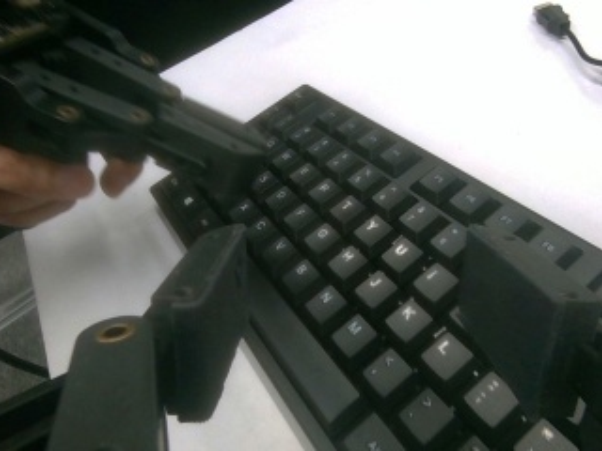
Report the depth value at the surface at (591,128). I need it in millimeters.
~214 mm
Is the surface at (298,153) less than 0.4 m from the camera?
Yes
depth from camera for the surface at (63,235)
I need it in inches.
~10.9 in
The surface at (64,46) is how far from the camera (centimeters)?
~16.4 cm
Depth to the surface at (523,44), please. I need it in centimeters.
~27.7 cm
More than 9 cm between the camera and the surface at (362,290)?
Yes
